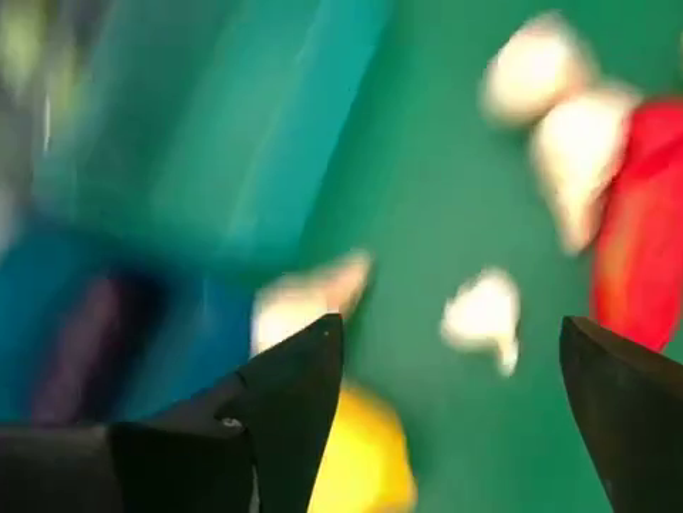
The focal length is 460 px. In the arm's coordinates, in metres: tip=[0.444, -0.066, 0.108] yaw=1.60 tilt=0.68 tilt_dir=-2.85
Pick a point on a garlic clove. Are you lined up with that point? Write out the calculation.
Garlic clove: at (483, 317)
Where the gripper would land if it went straight down: (473, 374)
Error right in the picture ≈ 0.007 m
Error up in the picture ≈ 0.022 m
Picture right, in the arm's axes = (cos(yaw), sin(yaw)) = (cos(1.60), sin(1.60)) = (-0.029, 1.000)
Picture up, in the arm's axes = (-sin(yaw), cos(yaw)) = (-1.000, -0.029)
Move = error right · picture right + error up · picture up = 0.007 · (-0.029, 1.000) + 0.022 · (-1.000, -0.029) = (-0.022, 0.006) m
Target = tip + move = (0.444, -0.066) + (-0.022, 0.006) = (0.422, -0.060) m
Length of the move = √((-0.022)² + 0.006²) = 0.023 m
Lined up (within 0.02 m)? 0.023 ≥ 0.02, so no
